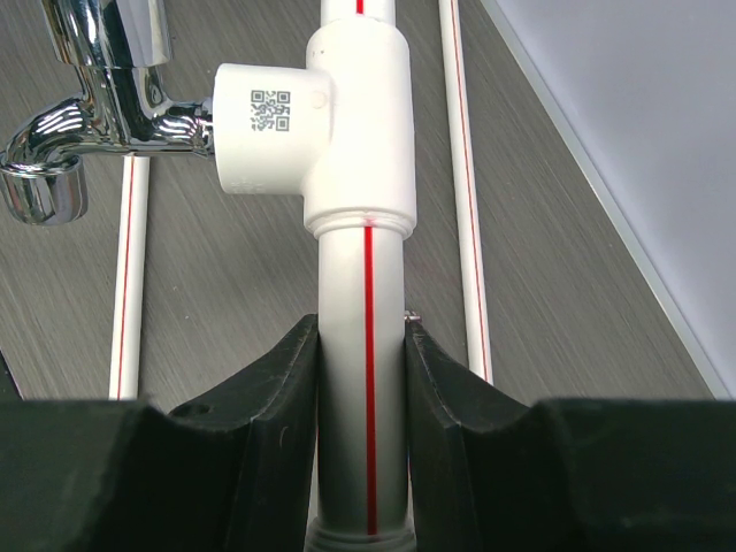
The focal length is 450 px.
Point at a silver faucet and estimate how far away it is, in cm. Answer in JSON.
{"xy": [113, 40], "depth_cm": 11.0}
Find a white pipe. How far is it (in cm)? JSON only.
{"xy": [466, 201], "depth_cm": 53.7}
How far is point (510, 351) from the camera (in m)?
0.538
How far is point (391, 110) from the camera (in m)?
0.131
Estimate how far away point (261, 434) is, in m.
0.060
